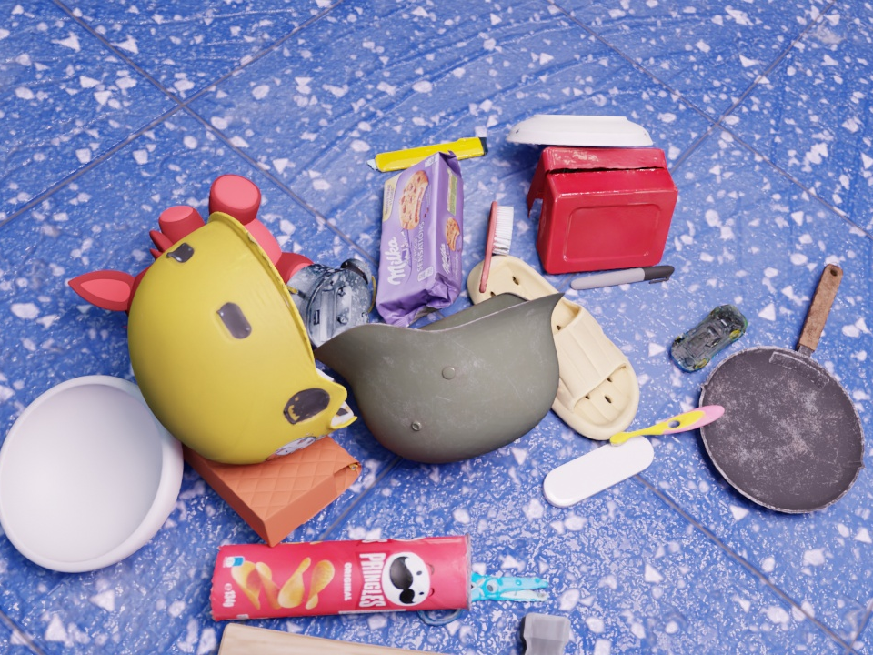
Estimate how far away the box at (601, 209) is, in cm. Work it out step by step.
Opposite edges: (526, 200), (677, 200)
True size across the view: about 18.2 cm
Apparent size = 677 - 526 = 151 px
Focal length: about 830 px
Distance from the camera = focal length * true size / apparent size = 830 * 18.2 / 151 = 100.0 cm
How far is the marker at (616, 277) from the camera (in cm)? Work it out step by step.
Opposite edges: (570, 283), (673, 271)
True size across the view: about 13.0 cm
Apparent size = sqrt((673 - 570)^2 + (283 - 271)^2) = 104 px
Distance from the camera = focal length * true size / apparent size = 830 * 13.0 / 104 = 103.8 cm
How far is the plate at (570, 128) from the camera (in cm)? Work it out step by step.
Opposite edges: (510, 129), (648, 132)
True size across the view: about 16.9 cm
Apparent size = sqrt((648 - 510)^2 + (132 - 129)^2) = 138 px
Distance from the camera = focal length * true size / apparent size = 830 * 16.9 / 138 = 101.6 cm
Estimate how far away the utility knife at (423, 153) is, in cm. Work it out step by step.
Opposite edges: (368, 165), (486, 144)
True size across the view: about 15.2 cm
Apparent size = sqrt((486 - 368)^2 + (165 - 144)^2) = 120 px
Distance from the camera = focal length * true size / apparent size = 830 * 15.2 / 120 = 105.1 cm
